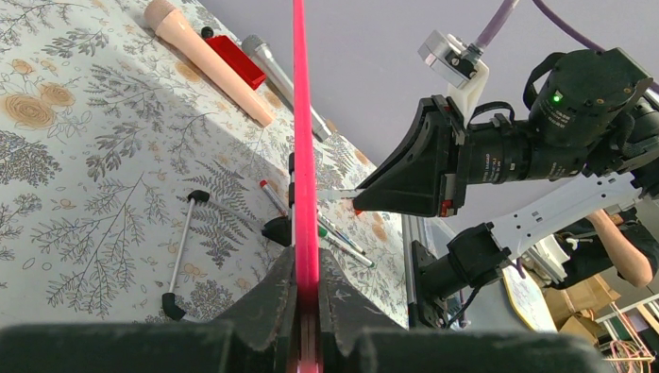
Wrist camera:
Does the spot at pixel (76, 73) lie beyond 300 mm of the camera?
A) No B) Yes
B
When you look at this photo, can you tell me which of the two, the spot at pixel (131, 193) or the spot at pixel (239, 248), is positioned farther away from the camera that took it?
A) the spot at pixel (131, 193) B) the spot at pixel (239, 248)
B
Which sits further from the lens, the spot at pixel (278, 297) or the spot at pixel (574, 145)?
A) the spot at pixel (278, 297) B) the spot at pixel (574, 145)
B
